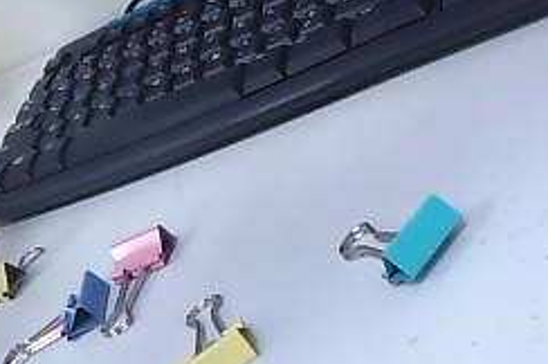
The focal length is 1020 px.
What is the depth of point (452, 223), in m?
0.301
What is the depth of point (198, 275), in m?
0.380
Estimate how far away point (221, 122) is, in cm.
45.0
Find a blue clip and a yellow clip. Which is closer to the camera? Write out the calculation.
Blue clip: pixel (86, 306), depth ≈ 39.4 cm
Yellow clip: pixel (216, 362), depth ≈ 31.8 cm
Depths: 31.8 < 39.4
Closer to the camera: yellow clip
